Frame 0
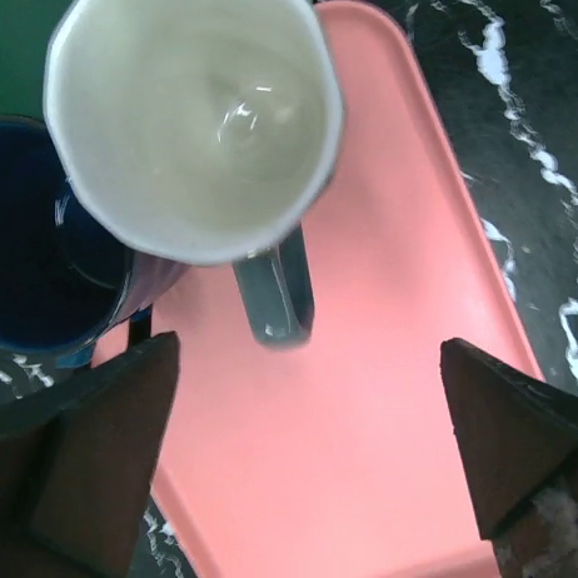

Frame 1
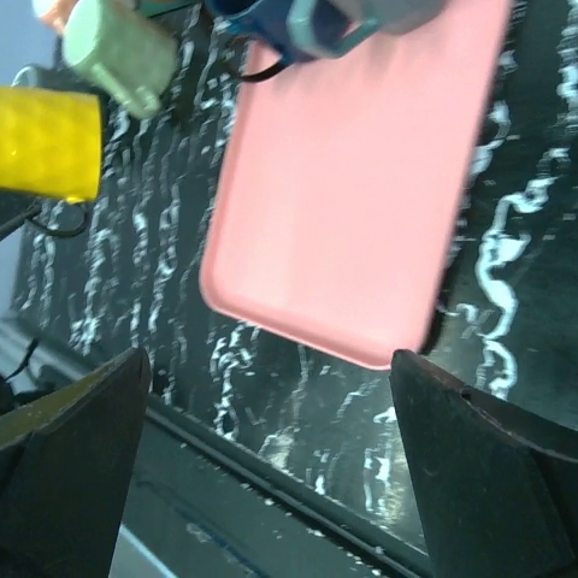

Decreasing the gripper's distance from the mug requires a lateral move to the left.
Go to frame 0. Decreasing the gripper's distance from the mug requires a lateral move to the left.
